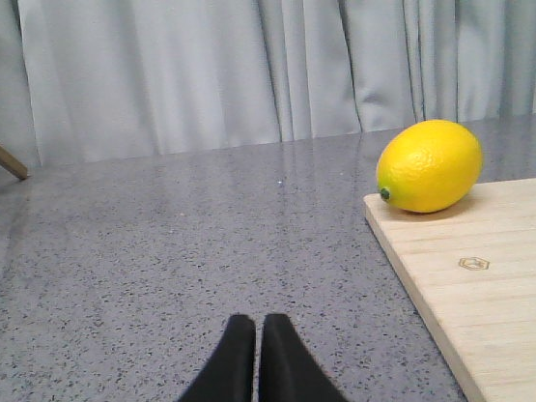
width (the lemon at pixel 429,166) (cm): 7.5
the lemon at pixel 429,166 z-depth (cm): 33.8
